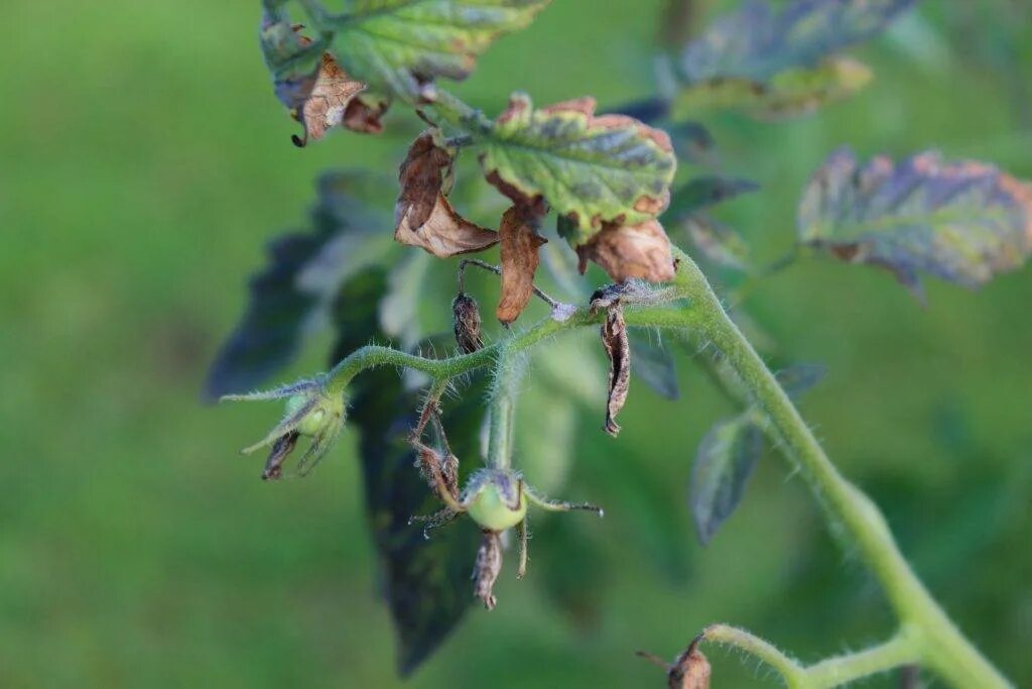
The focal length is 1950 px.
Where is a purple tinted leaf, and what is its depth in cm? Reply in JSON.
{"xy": [723, 471], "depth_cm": 24.1}
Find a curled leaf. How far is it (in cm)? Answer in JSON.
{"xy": [578, 163], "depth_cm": 19.1}
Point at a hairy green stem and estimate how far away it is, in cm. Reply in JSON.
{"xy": [495, 349], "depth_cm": 21.0}
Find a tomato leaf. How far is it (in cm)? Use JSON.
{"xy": [297, 286], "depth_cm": 27.8}
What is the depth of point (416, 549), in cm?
24.6
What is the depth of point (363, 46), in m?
0.193
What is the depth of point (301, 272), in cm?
27.7
